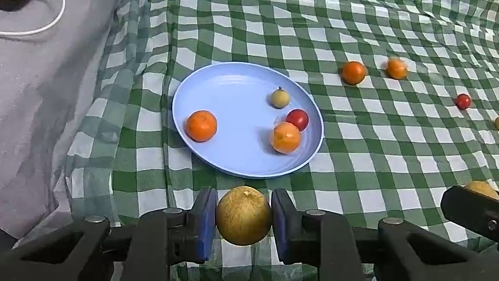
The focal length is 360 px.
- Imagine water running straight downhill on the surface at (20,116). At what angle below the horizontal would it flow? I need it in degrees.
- 68 deg
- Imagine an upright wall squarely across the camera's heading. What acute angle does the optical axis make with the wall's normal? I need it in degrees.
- 51 deg
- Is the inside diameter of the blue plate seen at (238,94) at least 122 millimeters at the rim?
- Yes
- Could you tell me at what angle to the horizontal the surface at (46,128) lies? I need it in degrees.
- 89 deg
